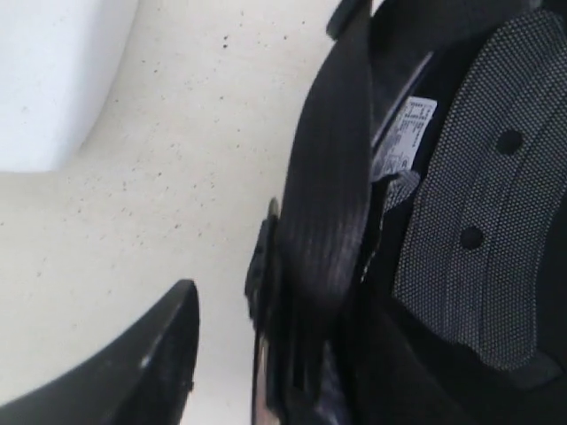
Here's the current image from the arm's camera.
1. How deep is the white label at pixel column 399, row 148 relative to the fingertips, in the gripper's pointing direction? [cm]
10.3
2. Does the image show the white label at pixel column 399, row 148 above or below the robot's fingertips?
above
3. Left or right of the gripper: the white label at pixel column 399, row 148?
right
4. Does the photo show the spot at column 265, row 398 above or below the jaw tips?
below
